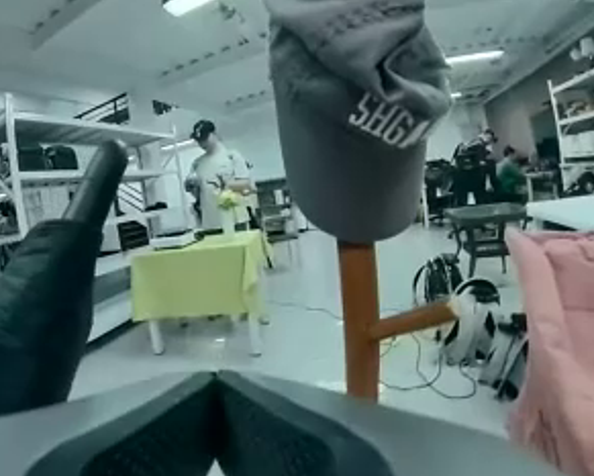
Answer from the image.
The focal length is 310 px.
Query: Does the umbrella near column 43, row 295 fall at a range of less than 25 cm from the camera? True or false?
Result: True.
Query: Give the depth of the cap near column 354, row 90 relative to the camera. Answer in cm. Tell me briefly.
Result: It's about 16.9 cm away.
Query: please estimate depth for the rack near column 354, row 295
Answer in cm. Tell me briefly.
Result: The depth is 26.3 cm.
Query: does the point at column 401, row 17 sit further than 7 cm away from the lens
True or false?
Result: True.
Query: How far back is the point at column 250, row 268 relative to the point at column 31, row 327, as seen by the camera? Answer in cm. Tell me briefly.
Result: That's about 163.5 cm.
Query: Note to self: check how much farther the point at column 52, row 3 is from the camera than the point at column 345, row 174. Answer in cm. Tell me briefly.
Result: The point at column 52, row 3 sits 132.5 cm further back.
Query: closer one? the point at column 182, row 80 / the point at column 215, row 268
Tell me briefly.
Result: The nearer one is the point at column 215, row 268.
